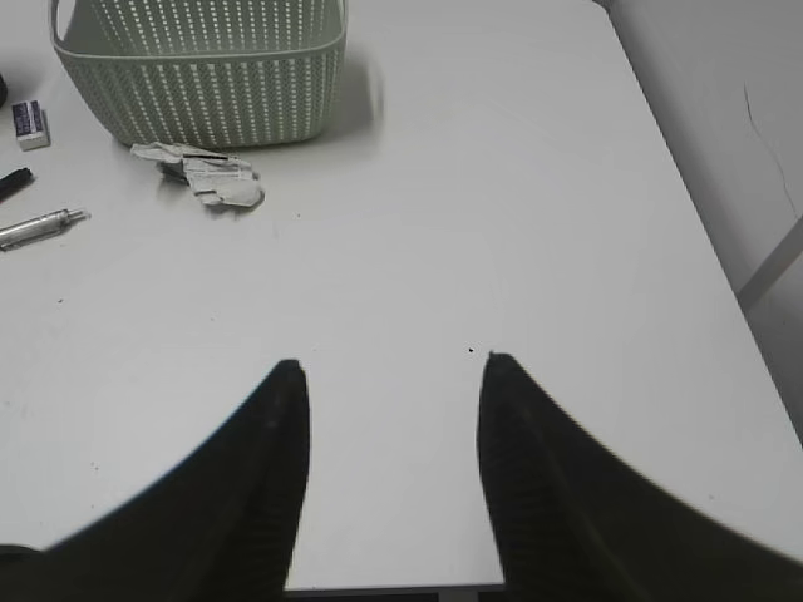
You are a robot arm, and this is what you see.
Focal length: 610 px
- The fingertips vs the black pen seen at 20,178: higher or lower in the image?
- In the image, the fingertips appear lower than the black pen seen at 20,178.
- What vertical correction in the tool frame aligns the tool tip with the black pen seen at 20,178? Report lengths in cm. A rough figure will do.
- The gripper should go 5 cm down.
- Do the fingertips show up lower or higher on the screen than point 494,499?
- In the picture, the fingertips appear higher than point 494,499.
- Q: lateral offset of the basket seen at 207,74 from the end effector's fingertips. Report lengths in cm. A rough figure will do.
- 12 cm left, roughly.
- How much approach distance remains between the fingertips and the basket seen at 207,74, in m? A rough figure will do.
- The basket seen at 207,74 is 0.35 m ahead.
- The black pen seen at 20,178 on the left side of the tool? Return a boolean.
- true
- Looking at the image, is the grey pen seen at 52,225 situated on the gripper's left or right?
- left
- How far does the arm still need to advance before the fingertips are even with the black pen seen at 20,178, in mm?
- 346 mm or so.
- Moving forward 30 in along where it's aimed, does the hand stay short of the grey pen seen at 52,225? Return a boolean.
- false
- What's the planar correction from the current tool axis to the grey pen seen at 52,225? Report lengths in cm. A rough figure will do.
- The gripper should go 23 cm left and 7 cm down.
